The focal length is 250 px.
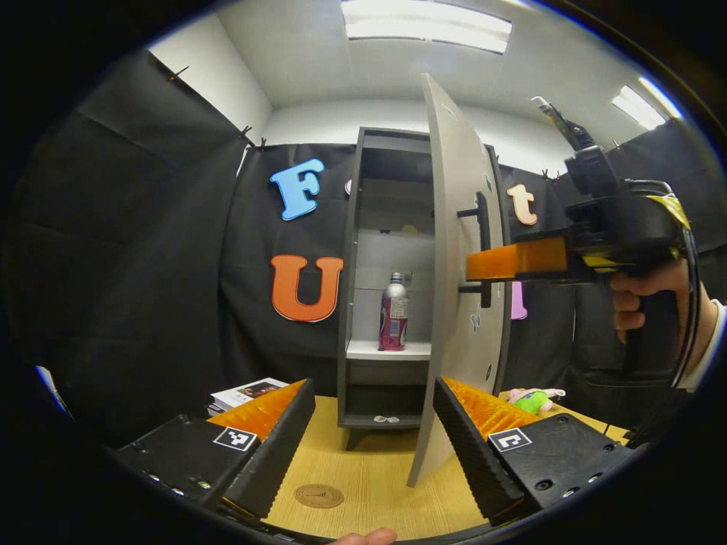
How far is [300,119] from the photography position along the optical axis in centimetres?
145.4

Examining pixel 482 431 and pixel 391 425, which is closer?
pixel 482 431

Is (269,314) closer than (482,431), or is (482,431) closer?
(482,431)

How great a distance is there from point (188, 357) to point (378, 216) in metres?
0.918

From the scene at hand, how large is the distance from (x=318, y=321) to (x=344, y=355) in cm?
43.3

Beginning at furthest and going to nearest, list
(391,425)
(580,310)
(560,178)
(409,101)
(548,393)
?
(409,101) → (560,178) → (580,310) → (548,393) → (391,425)

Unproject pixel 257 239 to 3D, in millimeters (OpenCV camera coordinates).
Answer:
(-452, -158, 950)

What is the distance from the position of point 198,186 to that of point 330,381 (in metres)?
1.030

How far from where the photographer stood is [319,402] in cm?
77.3

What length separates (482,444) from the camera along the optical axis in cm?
6.5

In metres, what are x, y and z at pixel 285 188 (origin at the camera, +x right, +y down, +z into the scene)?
(-0.375, -0.450, 1.040)

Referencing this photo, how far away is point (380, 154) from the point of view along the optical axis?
585 millimetres

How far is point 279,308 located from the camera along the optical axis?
2.901 ft

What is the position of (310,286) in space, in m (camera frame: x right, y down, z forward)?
(-0.203, 0.060, 0.901)

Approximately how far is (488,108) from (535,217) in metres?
1.230

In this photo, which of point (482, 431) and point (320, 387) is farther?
point (320, 387)

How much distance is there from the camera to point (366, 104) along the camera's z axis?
1446 millimetres

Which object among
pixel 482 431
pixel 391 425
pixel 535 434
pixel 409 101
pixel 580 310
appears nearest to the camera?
pixel 535 434

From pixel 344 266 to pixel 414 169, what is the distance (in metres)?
0.441

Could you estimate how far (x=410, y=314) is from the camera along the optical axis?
72.0 cm

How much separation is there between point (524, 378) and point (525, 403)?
1.537 ft

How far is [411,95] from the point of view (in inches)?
56.25

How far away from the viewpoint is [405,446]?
48.9 cm
